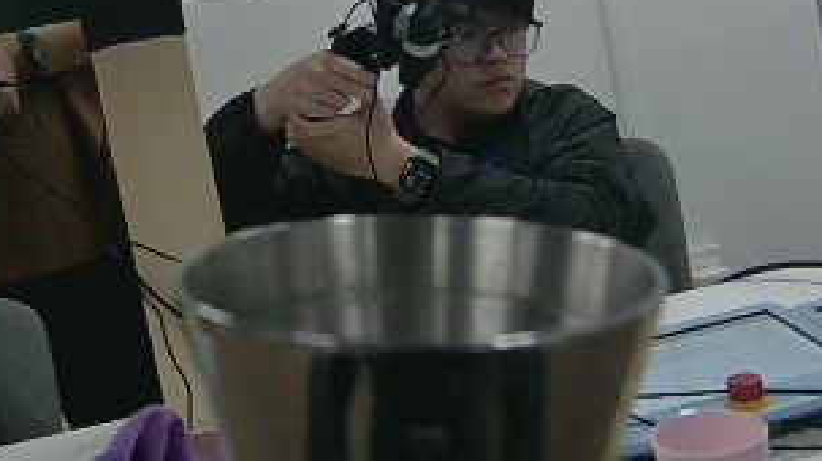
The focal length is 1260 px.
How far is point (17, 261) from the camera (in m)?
1.615
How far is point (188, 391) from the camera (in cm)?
122.5
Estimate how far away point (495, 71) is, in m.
1.553
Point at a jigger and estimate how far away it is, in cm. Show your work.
Pixel: (416, 375)
Endpoints: (226, 456), (611, 456)
Apparent size = 611 - 226 = 385 px
Real size ≈ 5.8 cm
Depth = focal length * real size / apparent size = 1260 * 5.8 / 385 = 19.0 cm
